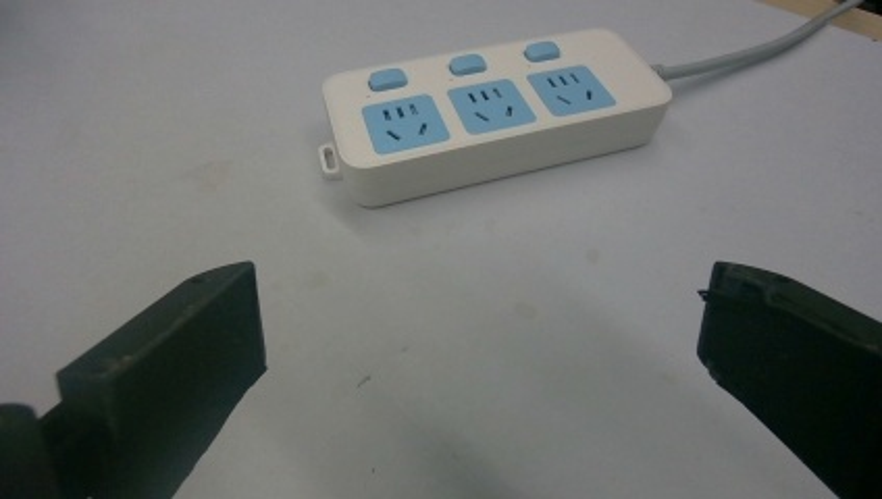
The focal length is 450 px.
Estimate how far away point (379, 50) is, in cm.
28.9
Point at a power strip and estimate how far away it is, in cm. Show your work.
Location: (464, 119)
Edges: (320, 146), (664, 84)
Size in pixels = √((664 − 320)² + (146 − 84)²) = 350 px
True size ≈ 17.6 cm
Distance = focal length × true size / size in pixels = 450 × 17.6 / 350 = 22.6 cm
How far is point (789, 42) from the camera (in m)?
0.286
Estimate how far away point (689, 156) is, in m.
0.236
